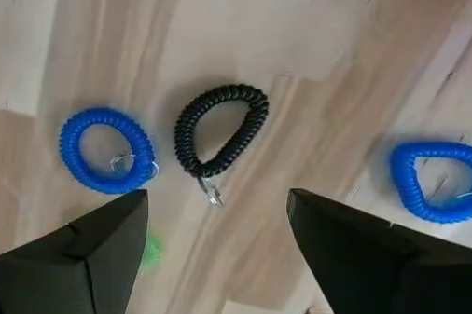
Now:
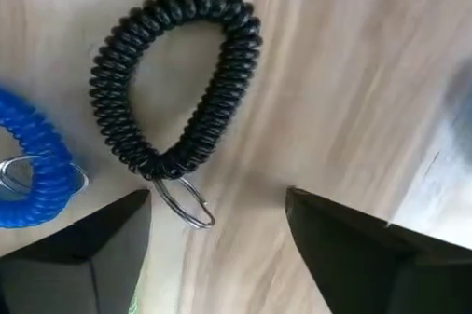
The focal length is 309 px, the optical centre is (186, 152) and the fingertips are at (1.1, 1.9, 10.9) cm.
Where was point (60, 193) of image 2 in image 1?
[142, 177]
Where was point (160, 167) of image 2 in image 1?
[201, 170]
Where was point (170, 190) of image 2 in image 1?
[204, 183]
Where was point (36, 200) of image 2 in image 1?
[129, 180]
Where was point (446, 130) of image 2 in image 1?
[365, 175]
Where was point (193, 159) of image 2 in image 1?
[219, 168]
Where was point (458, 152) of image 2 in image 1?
[371, 187]
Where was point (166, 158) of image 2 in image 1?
[205, 166]
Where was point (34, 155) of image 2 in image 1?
[137, 155]
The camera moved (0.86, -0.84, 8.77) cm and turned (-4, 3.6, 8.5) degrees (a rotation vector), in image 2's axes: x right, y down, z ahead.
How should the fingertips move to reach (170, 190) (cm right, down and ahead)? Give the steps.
Same point in image 1: (204, 183)
Lens distortion: small
Corrected for the turn = (204, 183) rotated by (4, -3.6, -8.5) degrees = (187, 160)
Parallax in y = 160 - 190 = -30 px
Pixels from centre = 160 - 152 = 8 px
Depth = (focal length · move down - pixels from centre · move ahead) / parallax = (309 · (-0.84) - 8 · 8.77) / (-30) = (-259.56 - 70.16) / (-30) = -329.72 / (-30) = 11.0 cm
Right of the camera = (x - centre x) · depth / focal length = (170 - 186) · 11.0 / 309 = -0.6 cm
Down from the camera = (y - centre y) · depth / focal length = (190 - 152) · 11.0 / 309 = 1.4 cm
From the fingertips = (right, down, depth) - fingertips = (-0.6, 1.4, 11.0) - (1.1, 1.9, 10.9) = (-1.7, -0.5, 0.1) cm
Between the fingers? yes
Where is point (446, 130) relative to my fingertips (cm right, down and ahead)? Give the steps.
Same point in image 1: (365, 175)
Lens distortion: small
Corrected for the turn = (365, 175) rotated by (4, -3.6, -8.5) degrees = (340, 129)
Parallax in x = 340 - 446 = -106 px
Pixels from centre = 340 - 186 = 154 px
Depth = (focal length · move right - pixels from centre · move ahead) / parallax = (309 · 0.86 - 154 · 8.77) / (-106) = (265.74 - 1350.58) / (-106) = -1084.84 / (-106) = 10.2 cm
Right of the camera = (x - centre x) · depth / focal length = (446 - 186) · 10.2 / 309 = 8.6 cm
Down from the camera = (y - centre y) · depth / focal length = (130 - 152) · 10.2 / 309 = -0.7 cm
From the fingertips = (right, down, depth) - fingertips = (8.6, -0.7, 10.2) - (1.1, 1.9, 10.9) = (7.5, -2.6, -0.7) cm
Between the fingers? no
